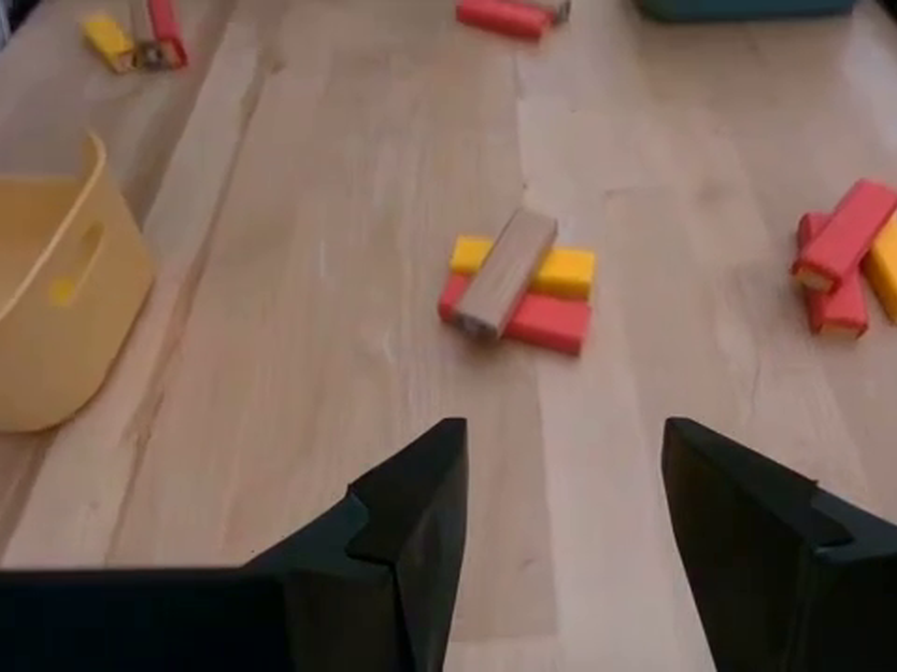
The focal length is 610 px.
Question: Which one's nearer, the red block at pixel (832, 254) or the yellow tray at pixel (17, 329)?
Answer: the yellow tray

Question: Please check if the red block at pixel (832, 254)'s width goes beyond 1 cm.
Answer: yes

